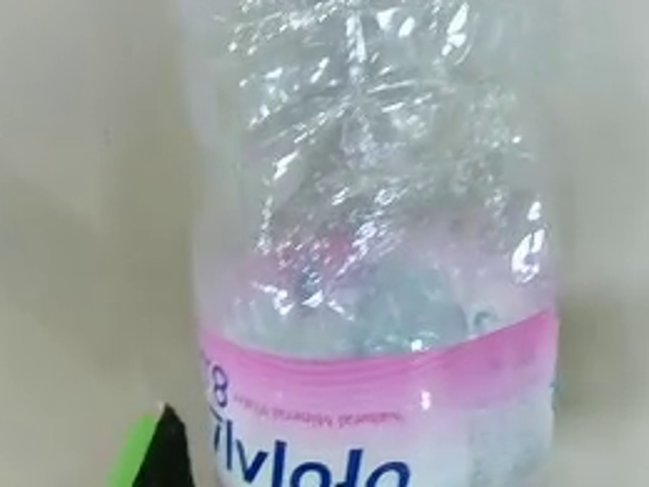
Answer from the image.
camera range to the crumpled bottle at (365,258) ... 0.111m.
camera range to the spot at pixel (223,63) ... 0.109m.
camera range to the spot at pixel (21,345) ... 0.166m.
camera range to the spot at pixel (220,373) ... 0.122m.
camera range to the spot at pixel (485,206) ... 0.116m.
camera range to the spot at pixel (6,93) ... 0.151m.
